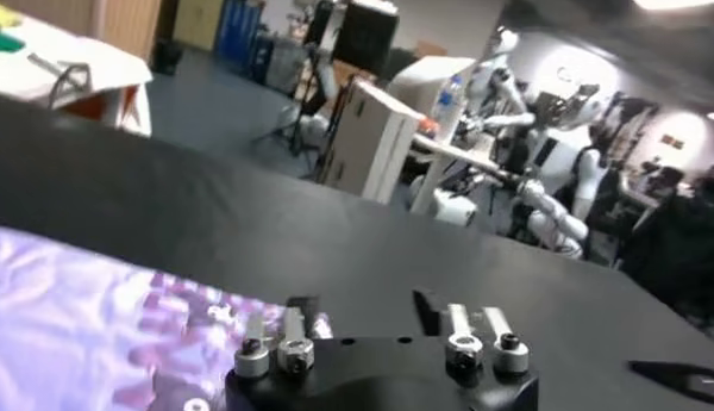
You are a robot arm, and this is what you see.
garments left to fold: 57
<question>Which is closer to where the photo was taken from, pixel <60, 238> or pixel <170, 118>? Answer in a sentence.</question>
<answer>Between pixel <60, 238> and pixel <170, 118>, the one closer to the camera is pixel <60, 238>.</answer>
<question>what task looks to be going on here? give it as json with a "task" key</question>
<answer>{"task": "probably handling or folding a piece of fabric on a table"}</answer>
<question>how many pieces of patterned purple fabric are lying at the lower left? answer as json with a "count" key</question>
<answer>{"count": 1}</answer>
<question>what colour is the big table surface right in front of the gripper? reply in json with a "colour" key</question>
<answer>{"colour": "black"}</answer>
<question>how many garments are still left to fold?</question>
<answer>57 garments</answer>
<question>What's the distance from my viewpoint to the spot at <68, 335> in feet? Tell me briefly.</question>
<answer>The scene depth at the spot at <68, 335> is 0.8 ft.</answer>
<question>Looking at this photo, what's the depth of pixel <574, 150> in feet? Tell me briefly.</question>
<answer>The camera sees pixel <574, 150> at a depth of 6.2 ft.</answer>
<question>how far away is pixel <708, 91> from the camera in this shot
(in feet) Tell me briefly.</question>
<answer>Pixel <708, 91> is at a depth of 16.2 ft.</answer>
